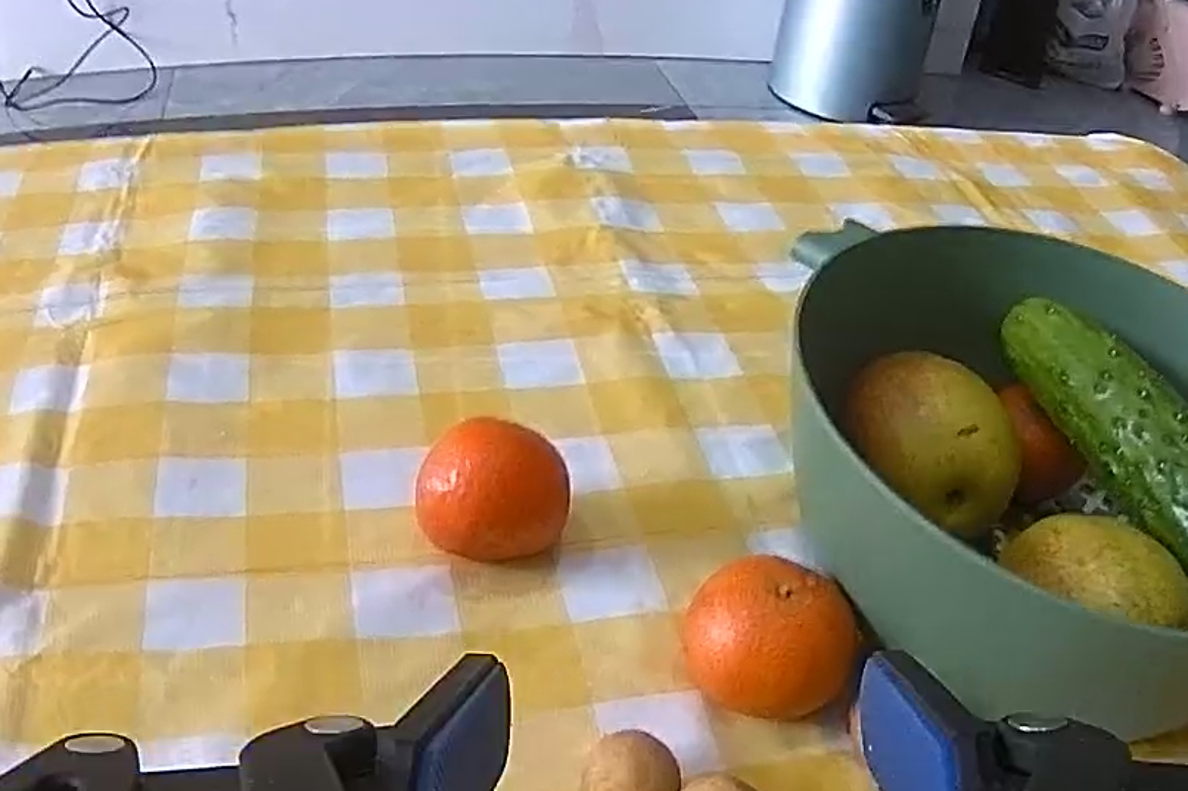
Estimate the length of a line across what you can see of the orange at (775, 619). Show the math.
True span ≈ 4.3 cm
Opposite edges: (744, 714), (794, 563)
Span in pixels = √((794 - 744)² + (714 - 563)²) = 159 px
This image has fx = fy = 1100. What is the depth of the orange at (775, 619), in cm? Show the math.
Depth = focal length × true span / span in pixels = 1100 × 4.3 / 159 = 29.7 cm
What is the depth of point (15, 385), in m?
0.353
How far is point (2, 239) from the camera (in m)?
0.424
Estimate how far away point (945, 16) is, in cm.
188.1
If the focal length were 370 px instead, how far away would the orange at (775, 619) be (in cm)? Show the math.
Depth = focal length × true span / span in pixels = 370 × 4.3 / 159 = 10.0 cm
